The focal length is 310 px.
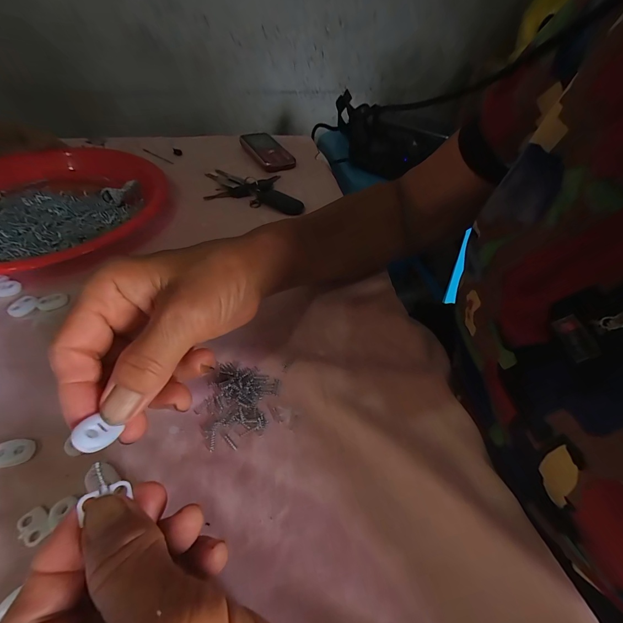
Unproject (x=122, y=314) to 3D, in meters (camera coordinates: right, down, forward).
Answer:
(-0.099, 0.002, 0.163)

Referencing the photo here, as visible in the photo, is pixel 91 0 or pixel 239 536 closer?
pixel 239 536

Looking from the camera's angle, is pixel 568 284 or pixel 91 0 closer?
pixel 568 284

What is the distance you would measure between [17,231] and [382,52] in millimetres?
824

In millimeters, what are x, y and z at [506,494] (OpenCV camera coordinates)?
(119, 112, 191)

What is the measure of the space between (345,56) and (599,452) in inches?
35.04

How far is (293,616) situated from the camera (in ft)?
0.494

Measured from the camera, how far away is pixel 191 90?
694mm

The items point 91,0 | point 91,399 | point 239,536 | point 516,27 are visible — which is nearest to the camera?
point 91,399

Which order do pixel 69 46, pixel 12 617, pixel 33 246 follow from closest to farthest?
1. pixel 12 617
2. pixel 33 246
3. pixel 69 46

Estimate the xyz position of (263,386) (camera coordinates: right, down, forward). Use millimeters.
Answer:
(-36, 55, 231)

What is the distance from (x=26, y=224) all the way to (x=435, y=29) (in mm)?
893

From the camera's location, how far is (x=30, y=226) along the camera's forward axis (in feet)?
1.041

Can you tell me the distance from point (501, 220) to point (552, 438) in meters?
0.152

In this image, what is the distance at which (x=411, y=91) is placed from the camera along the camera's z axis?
78.6 cm

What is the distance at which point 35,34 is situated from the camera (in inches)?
21.38

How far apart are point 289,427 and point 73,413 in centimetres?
12.2

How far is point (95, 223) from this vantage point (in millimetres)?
344

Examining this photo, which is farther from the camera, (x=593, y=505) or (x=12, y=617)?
(x=593, y=505)

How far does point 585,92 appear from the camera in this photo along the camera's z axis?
181mm

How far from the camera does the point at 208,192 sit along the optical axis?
16.25 inches

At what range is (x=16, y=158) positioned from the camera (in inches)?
15.45

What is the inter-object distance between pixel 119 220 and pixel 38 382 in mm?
195
